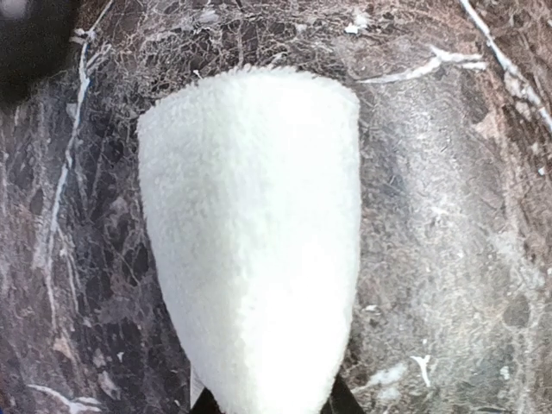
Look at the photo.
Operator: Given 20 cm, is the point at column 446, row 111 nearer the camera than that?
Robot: Yep.
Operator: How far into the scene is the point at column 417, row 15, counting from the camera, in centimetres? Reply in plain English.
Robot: About 11.7 cm.
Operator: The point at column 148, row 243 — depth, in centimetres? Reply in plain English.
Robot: Estimated at 12.3 cm.
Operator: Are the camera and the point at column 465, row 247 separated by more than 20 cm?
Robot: Nope.
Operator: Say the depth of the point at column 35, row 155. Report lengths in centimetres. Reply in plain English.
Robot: It's 14.4 cm away.
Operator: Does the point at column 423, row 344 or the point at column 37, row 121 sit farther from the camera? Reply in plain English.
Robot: That would be the point at column 37, row 121.
